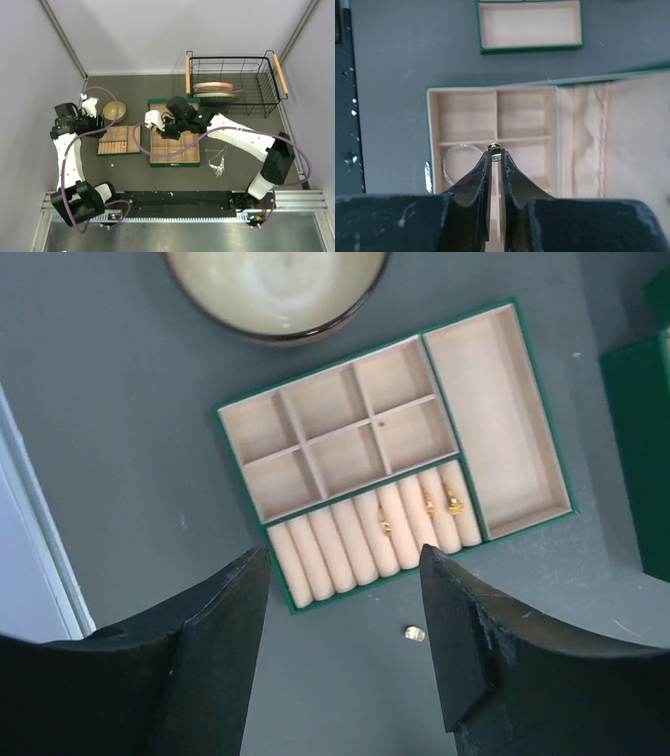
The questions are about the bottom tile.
### sideways move needed to align with the small tray at pixel [544, 477]?
[A] 0.15 metres left
[B] 0.15 metres right
[B] 0.15 metres right

### how far is the small tray at pixel [544, 477] in front of gripper along the direction its pointing
[A] 0.03 metres
[B] 0.06 metres
[C] 0.13 metres
[D] 0.27 metres
[C] 0.13 metres

